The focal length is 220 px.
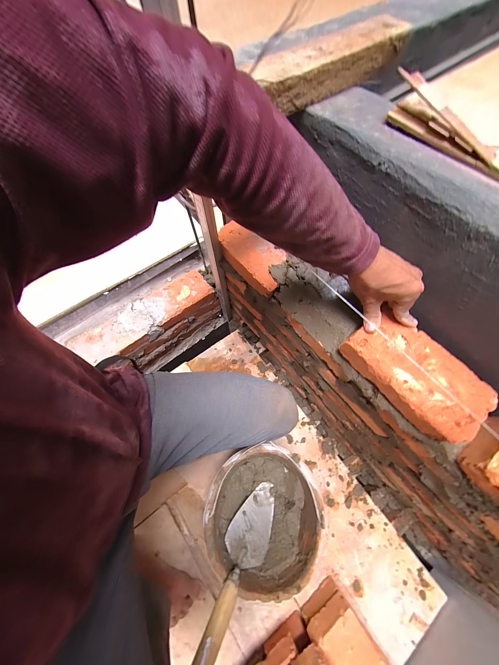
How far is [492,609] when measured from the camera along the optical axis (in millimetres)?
458

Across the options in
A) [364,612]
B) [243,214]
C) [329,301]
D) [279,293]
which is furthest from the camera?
[364,612]

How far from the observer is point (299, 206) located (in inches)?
8.09

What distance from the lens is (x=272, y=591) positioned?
1.363ft

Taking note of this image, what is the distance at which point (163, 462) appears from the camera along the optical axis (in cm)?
39.8

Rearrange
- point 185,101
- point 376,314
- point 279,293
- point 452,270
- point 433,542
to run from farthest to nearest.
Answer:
point 433,542
point 279,293
point 376,314
point 452,270
point 185,101

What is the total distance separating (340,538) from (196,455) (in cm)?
48.2

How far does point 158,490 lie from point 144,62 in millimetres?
778

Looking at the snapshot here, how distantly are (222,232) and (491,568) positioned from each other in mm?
851

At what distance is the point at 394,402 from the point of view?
0.324 m

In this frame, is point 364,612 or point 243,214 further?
point 364,612

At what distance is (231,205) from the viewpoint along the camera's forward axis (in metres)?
0.209

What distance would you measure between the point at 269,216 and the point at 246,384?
1.098ft

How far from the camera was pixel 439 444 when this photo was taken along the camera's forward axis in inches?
12.77

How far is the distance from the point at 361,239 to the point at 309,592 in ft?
2.614

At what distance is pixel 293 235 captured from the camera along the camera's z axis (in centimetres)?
23.9

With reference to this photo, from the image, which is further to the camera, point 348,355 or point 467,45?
point 467,45

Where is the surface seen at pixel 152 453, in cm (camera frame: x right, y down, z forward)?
(-16.5, 20.4, 36.8)

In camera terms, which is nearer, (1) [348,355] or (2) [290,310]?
(1) [348,355]

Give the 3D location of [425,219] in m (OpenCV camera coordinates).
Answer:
(0.211, -0.135, 0.262)

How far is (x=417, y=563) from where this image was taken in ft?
1.820

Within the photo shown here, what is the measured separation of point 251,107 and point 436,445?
0.464m

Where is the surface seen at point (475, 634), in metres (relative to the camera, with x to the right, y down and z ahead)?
(0.506, 0.675, 0.488)
